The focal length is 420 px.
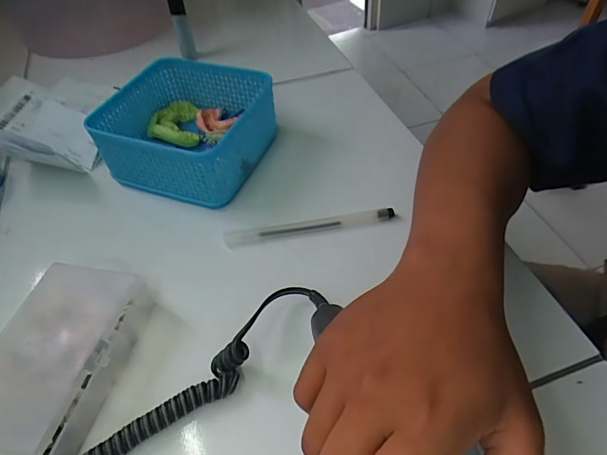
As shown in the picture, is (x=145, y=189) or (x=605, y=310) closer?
(x=145, y=189)

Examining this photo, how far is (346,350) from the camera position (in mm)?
202

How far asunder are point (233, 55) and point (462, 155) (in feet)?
1.544

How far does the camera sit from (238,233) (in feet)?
1.115

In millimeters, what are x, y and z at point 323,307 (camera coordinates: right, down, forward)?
(13, 52, 269)

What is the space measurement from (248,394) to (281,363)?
0.092ft

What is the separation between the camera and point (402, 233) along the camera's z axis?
355 millimetres

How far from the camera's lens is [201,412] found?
0.833ft

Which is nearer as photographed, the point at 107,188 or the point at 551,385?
the point at 551,385

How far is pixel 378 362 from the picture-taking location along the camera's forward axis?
18.5 centimetres

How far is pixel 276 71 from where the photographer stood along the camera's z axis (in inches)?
31.62

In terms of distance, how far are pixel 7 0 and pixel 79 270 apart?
0.481 metres

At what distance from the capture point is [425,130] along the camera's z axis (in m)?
1.637

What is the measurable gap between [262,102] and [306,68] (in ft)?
1.697

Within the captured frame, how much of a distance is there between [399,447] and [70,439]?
19.6cm

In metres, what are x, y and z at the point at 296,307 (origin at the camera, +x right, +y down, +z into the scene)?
(-0.005, 0.057, 0.297)

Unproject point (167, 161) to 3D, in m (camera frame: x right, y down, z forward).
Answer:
(-0.111, -0.054, 0.342)

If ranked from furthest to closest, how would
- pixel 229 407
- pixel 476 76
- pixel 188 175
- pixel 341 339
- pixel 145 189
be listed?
pixel 476 76
pixel 145 189
pixel 188 175
pixel 229 407
pixel 341 339

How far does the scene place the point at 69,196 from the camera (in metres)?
0.391

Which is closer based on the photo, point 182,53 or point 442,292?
point 442,292

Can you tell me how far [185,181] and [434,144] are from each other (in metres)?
0.214

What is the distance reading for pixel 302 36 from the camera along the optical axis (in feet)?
2.568

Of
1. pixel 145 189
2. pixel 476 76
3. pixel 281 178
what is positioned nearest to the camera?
pixel 145 189
